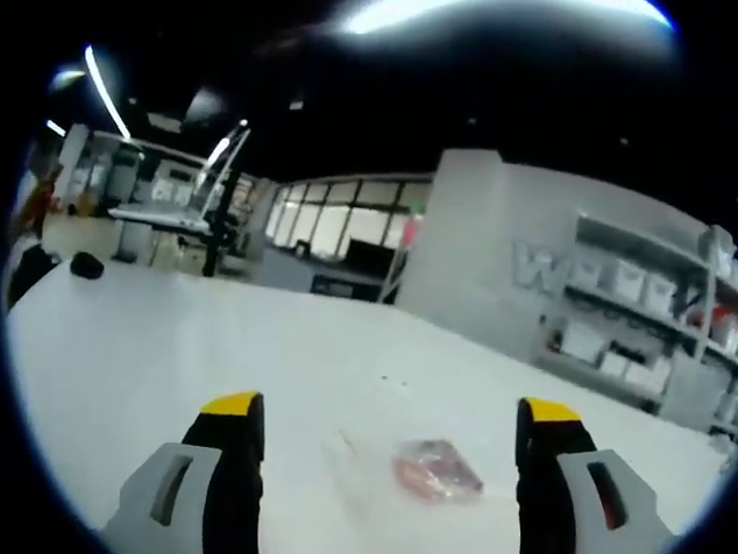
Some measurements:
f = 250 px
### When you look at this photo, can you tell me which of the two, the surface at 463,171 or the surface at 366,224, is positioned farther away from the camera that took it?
surface at 366,224

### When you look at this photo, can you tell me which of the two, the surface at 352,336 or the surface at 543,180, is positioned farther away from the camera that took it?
surface at 543,180

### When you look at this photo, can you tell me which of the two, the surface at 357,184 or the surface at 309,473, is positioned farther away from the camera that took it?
surface at 357,184

